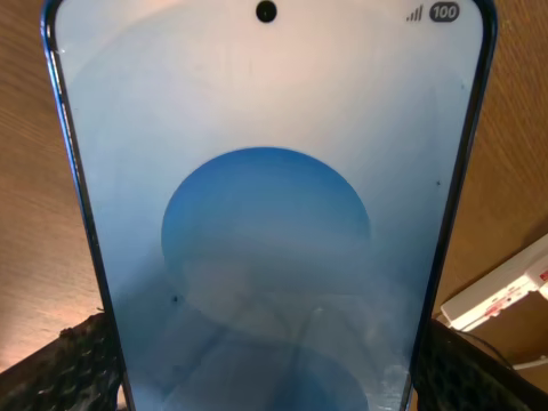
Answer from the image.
### Between the surface at column 210, row 361 and the surface at column 453, row 128, which is at greater depth? Format: JSON
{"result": "surface at column 210, row 361"}

### Need depth of the surface at column 202, row 155 from the camera. (Unit: centimeters) Format: JSON
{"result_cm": 7.1}

### How far away does the surface at column 438, row 214 sit from the point where this was shot? (Unit: centimeters) Format: JSON
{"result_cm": 7.4}

### Please report the distance between the lens and the surface at column 203, row 297. (Unit: centimeters) Format: JSON
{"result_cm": 8.4}

### Where along the depth axis is the surface at column 186, row 49, counting from the camera? (Unit: centimeters) Format: JSON
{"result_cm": 6.4}

